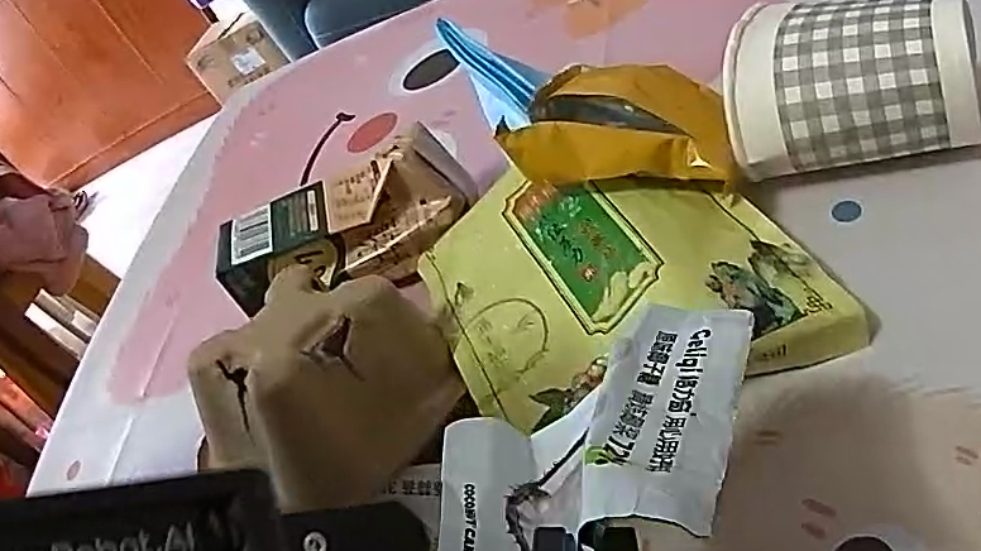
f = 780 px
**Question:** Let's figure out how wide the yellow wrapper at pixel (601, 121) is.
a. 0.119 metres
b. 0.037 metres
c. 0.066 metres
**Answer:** c

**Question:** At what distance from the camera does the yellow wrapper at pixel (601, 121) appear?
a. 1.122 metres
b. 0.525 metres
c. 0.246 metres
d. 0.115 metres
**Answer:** c

